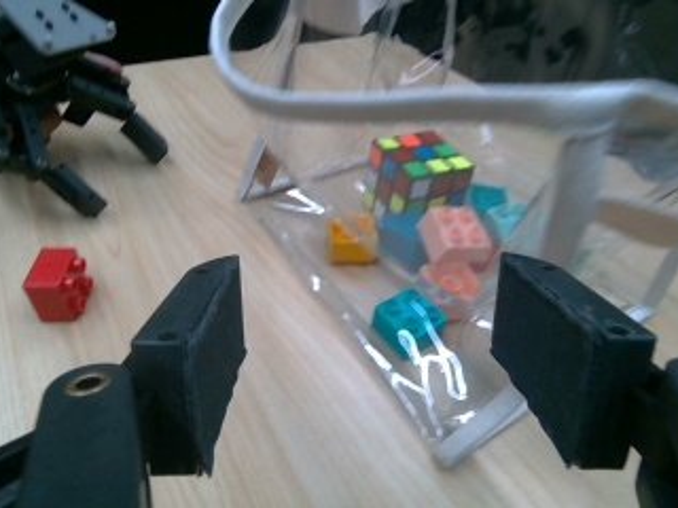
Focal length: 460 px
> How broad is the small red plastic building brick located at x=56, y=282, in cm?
3.7
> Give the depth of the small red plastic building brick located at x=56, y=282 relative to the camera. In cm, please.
25.1
